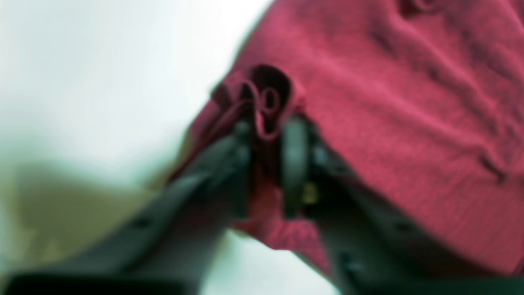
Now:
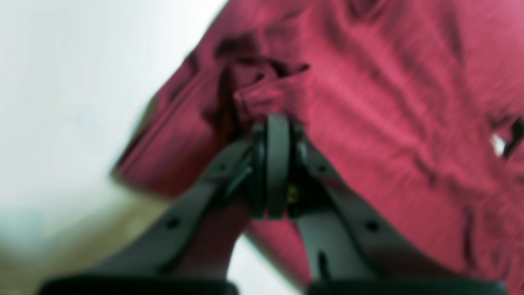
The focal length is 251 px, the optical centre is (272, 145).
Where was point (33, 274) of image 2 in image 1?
hidden
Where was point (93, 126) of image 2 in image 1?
[136, 167]
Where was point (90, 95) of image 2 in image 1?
[129, 139]
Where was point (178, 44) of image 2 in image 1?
[204, 77]
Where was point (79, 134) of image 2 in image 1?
[126, 175]
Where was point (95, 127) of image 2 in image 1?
[138, 167]
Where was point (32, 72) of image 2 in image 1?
[75, 126]
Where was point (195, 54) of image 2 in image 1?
[222, 84]
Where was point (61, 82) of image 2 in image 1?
[101, 131]
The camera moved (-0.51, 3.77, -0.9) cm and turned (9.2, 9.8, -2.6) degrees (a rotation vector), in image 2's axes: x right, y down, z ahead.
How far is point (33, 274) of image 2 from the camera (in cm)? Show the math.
Match in image 1: hidden, so can't triangulate
Depth ≈ 12.6 cm
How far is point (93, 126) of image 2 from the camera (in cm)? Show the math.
Match in image 1: (136, 167)
Lens distortion: small
With the camera's turn undone = (136, 167) rotated by (-9.2, -9.8, 2.6) degrees = (67, 206)
Parallax in y = 206 - 126 = 80 px
Pixels from centre = 206 - 145 = 61 px
Depth = (focal length × move down - pixels from centre × move ahead) / parallax = (251 × 3.77 - 61 × (-0.9)) / 80 = (946.27 - (-54.9)) / 80 = 1001.17 / 80 = 12.5 cm
